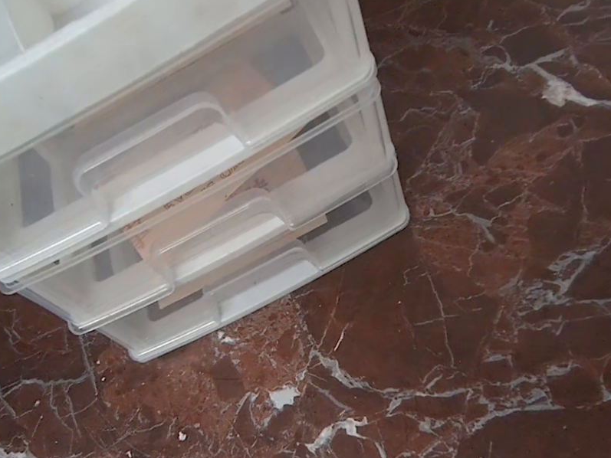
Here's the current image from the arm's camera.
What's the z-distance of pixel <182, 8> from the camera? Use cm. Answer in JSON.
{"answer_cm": 22.0}
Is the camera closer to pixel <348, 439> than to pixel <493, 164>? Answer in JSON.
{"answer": true}
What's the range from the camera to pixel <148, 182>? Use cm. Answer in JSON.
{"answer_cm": 28.1}
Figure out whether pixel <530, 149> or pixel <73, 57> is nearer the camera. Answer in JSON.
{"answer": "pixel <73, 57>"}
